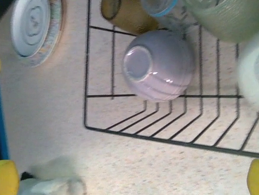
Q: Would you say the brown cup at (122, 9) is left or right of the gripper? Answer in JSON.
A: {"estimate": "left"}
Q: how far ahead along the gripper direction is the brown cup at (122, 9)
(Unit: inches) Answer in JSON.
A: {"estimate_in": 11.3}
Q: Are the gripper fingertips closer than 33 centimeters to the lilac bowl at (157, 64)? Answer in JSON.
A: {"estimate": true}
